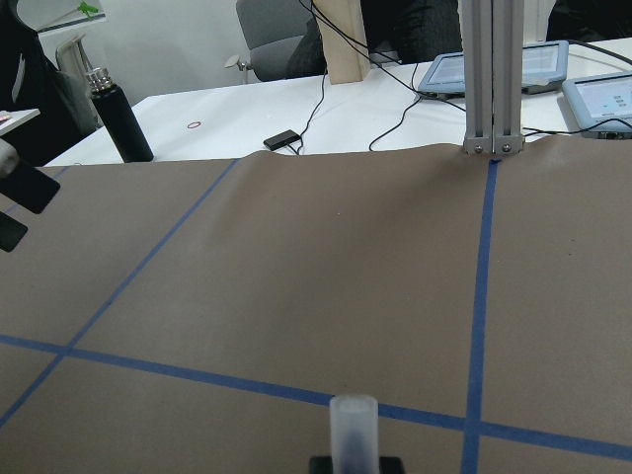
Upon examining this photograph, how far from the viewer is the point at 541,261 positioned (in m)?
0.42

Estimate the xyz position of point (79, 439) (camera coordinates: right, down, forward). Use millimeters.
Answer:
(-199, 172, 382)

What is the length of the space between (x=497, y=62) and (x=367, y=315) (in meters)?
0.32

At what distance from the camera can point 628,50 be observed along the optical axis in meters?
0.99

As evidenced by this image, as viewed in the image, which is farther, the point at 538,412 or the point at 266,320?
the point at 266,320

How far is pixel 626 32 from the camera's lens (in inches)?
46.05

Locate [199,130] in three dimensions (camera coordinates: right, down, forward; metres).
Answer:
(-0.310, -0.279, 1.216)

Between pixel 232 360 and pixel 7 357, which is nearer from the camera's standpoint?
pixel 232 360

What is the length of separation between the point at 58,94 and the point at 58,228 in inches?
68.28

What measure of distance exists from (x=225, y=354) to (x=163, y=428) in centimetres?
8.0

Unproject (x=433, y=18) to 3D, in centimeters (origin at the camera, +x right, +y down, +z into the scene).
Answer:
(34.6, -64.3, 134.7)

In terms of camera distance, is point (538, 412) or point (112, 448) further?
point (112, 448)

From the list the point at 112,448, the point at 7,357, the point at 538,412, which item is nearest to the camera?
the point at 538,412

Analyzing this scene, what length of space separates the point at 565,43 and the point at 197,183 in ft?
2.85

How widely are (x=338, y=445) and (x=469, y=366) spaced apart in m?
0.23

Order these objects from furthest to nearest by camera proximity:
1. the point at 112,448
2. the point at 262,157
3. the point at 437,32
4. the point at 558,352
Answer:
the point at 437,32 > the point at 262,157 > the point at 112,448 > the point at 558,352

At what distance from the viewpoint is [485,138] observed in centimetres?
56.7

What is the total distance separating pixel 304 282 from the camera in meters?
0.47

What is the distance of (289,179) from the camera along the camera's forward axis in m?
0.66

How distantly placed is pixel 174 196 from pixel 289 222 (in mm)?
234

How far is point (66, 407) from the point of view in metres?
0.41

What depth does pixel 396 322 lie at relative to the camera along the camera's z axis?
1.323ft

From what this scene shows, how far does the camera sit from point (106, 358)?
452 mm
